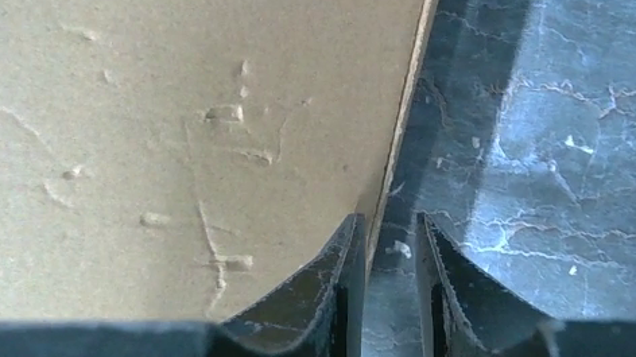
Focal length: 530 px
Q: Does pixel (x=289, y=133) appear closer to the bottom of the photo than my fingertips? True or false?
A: False.
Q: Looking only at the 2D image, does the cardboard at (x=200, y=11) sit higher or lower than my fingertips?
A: In the 2D image, the cardboard at (x=200, y=11) appears higher than the fingertips.
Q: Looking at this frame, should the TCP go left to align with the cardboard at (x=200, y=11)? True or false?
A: true
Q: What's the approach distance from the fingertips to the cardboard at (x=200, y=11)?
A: The fingertips would come level with the cardboard at (x=200, y=11) after a forward move of 2.1in.
